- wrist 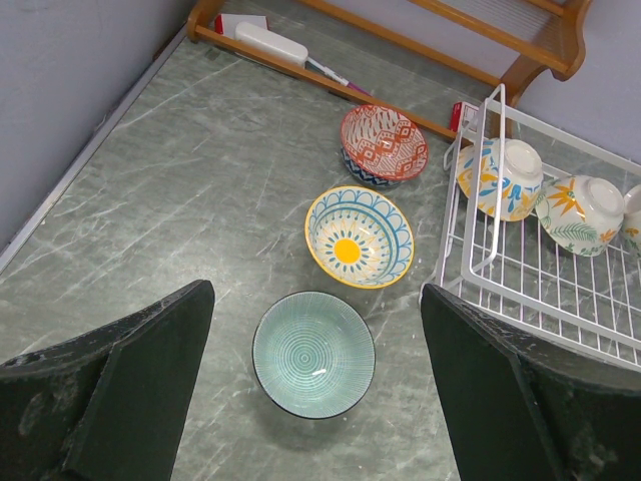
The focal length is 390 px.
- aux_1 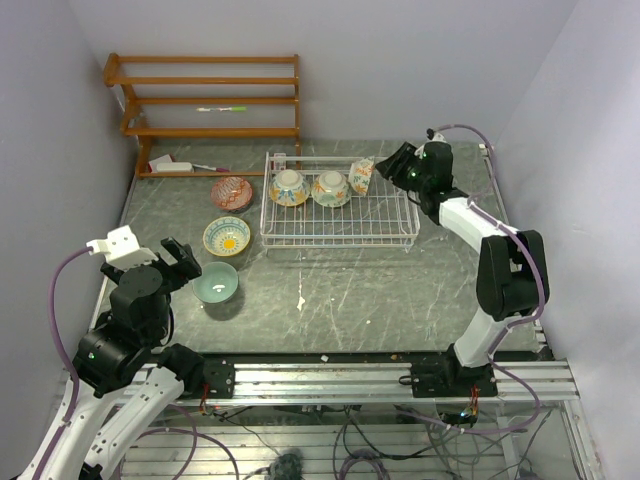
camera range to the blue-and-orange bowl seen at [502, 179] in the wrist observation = 46.6 centimeters.
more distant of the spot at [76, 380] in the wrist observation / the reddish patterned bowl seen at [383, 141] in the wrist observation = The reddish patterned bowl seen at [383, 141] in the wrist observation.
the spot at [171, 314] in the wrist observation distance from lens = 11.1 centimeters.
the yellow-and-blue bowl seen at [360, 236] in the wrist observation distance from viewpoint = 46.9 centimeters.
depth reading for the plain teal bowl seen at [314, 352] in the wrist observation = 39.4 centimeters.
